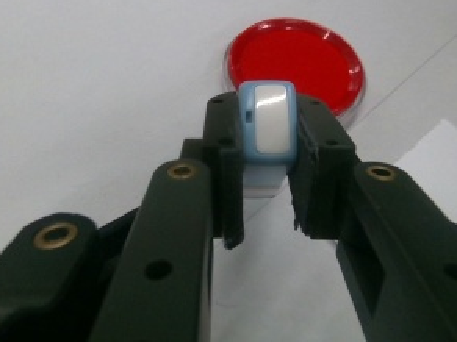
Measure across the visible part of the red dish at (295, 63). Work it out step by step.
Physical size ≈ 7.5 cm
Edge pixels: (232, 42), (363, 79)
Size in the image = √((363 − 232)² + (79 − 42)²) = 136 px
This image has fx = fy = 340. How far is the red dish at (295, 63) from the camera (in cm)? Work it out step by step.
Distance from the camera = focal length × physical size ÷ size in the image = 340 × 7.5 ÷ 136 = 18.8 cm
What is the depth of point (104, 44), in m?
0.20
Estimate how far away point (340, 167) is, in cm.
8.5
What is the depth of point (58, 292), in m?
0.05
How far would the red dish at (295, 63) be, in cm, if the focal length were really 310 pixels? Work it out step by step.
Distance from the camera = focal length × physical size ÷ size in the image = 310 × 7.5 ÷ 136 = 17.1 cm
